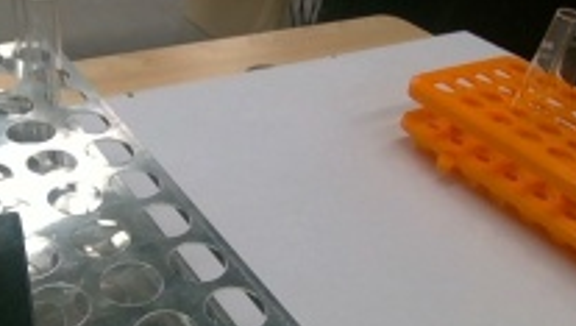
Which is at a greater distance from the camera, point x=65, y=48 or point x=32, y=121?
=> point x=65, y=48
How much further from the camera does point x=329, y=4 appear to be than point x=179, y=305 in millimeters? Just the number.
=> 1407
What's the distance between point x=329, y=4 and point x=549, y=224 in millimeters? Just the number.
=> 1301
Point x=407, y=126 is it farther from camera than point x=549, y=224?
=> Yes
